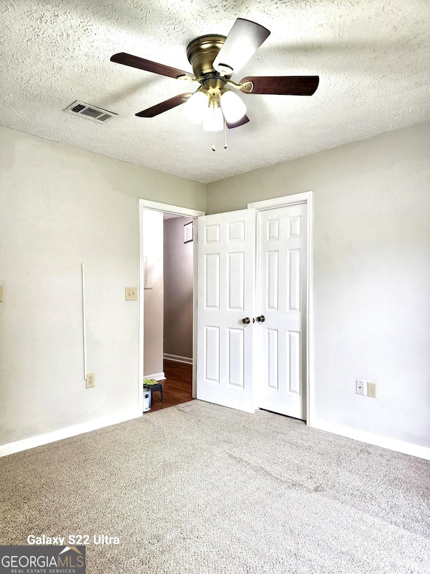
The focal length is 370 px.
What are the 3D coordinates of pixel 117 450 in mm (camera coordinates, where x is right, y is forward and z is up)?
(-731, 2814, -1230)

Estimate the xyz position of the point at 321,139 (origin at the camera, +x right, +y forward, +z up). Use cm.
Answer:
(85, 297, 117)

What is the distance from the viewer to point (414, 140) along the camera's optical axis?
8.93 feet

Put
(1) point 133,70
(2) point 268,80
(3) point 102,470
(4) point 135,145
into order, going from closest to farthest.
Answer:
(2) point 268,80 → (1) point 133,70 → (3) point 102,470 → (4) point 135,145

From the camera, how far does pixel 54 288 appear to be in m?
3.00

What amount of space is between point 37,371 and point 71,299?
0.61 metres

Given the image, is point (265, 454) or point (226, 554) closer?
point (226, 554)

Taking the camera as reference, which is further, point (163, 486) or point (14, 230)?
point (14, 230)

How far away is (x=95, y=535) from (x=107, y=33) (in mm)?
2387

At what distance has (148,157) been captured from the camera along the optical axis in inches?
133

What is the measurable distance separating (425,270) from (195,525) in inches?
87.6

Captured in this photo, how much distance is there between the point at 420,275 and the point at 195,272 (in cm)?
228

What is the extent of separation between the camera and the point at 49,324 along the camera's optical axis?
296 cm

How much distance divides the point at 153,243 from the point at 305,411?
304 centimetres

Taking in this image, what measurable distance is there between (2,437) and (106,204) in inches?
79.7

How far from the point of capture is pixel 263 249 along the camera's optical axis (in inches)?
147

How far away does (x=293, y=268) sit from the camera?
3502 mm

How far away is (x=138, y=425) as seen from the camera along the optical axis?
3330mm

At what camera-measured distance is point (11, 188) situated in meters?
2.78

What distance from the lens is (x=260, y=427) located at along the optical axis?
10.7ft

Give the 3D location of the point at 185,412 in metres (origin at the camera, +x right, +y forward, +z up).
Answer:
(-0.29, 3.68, -1.23)

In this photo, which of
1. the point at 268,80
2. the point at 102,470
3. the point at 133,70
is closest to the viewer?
the point at 268,80

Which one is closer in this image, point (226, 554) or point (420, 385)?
point (226, 554)
